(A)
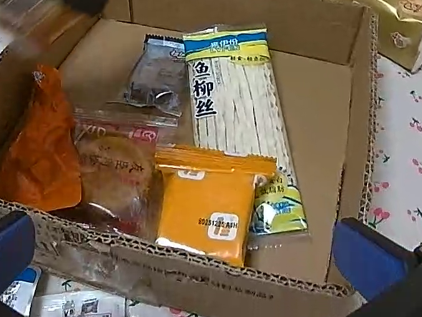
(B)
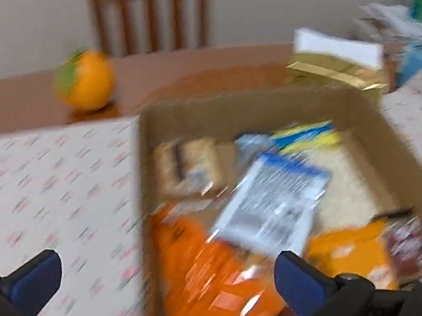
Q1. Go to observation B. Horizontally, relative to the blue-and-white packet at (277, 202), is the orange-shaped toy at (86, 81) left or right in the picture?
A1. Left

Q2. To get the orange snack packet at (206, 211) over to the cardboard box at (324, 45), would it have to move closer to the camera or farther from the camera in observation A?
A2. Farther

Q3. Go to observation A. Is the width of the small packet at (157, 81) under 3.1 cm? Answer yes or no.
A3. No

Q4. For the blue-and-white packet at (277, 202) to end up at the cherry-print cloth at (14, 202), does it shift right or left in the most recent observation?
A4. Left

